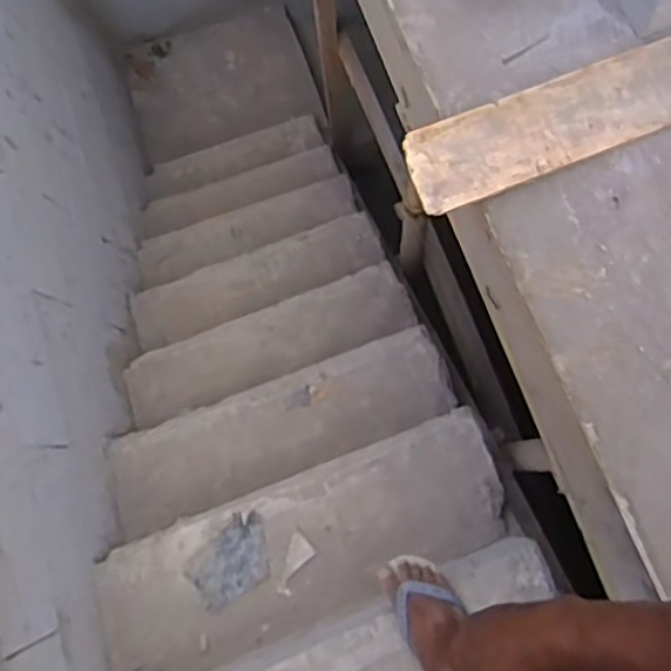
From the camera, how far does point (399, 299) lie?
83.57 inches

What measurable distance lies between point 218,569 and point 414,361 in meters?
0.632

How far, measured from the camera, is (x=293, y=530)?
5.111ft

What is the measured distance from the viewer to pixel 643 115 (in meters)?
0.874

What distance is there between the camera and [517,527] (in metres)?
1.569

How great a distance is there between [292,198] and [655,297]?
201.0 cm

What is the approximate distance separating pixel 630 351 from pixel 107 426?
137.0cm

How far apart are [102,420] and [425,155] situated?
125.0 cm

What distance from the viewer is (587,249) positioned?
873 mm

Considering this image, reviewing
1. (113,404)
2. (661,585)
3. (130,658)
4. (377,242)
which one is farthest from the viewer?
(377,242)

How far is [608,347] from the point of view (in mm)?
851

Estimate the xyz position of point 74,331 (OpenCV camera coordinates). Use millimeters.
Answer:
(-598, -37, 1847)

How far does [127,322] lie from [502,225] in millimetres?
1689

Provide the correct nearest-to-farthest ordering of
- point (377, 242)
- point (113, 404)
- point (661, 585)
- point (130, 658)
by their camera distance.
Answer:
1. point (661, 585)
2. point (130, 658)
3. point (113, 404)
4. point (377, 242)

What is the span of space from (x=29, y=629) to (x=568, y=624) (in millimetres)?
988

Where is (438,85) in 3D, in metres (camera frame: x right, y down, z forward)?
(0.139, -0.337, 0.916)

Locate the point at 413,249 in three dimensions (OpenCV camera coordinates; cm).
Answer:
(25.9, -29.1, 229.3)

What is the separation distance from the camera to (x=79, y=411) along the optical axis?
1.734 m

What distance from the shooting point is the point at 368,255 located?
2.463 metres

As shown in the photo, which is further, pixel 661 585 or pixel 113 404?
pixel 113 404

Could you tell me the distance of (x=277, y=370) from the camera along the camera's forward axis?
2.112 m

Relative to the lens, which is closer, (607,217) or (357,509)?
(607,217)

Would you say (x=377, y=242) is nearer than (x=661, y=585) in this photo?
No
